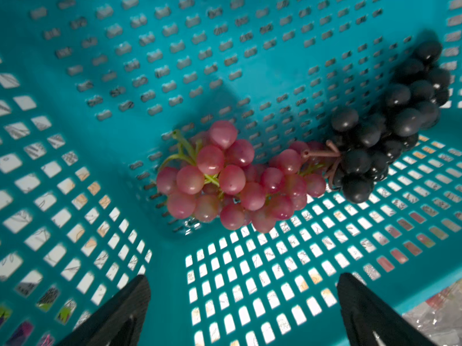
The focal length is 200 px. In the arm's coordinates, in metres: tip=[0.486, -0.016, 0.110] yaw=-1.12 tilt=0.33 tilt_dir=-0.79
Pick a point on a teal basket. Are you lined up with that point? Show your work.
Teal basket: at (85, 78)
Going straight down, the gripper lands at: (218, 220)
Offset right in the image ≈ -0.073 m
Offset up in the image ≈ 0.089 m
Image right, in the arm's axes = (cos(yaw), sin(yaw)) = (cos(-1.12), sin(-1.12)) = (0.436, -0.900)
Image up, in the arm's axes = (-sin(yaw), cos(yaw)) = (0.900, 0.436)
Move = offset right · image right + offset up · image up = -0.073 · (0.436, -0.900) + 0.089 · (0.900, 0.436) = (0.048, 0.105) m
Target = tip + move = (0.486, -0.016) + (0.048, 0.105) = (0.534, 0.089) m
Distance to move = √(0.048² + 0.105²) = 0.115 m
Lined up (within 0.02 m)? 0.115 ≥ 0.02, so no
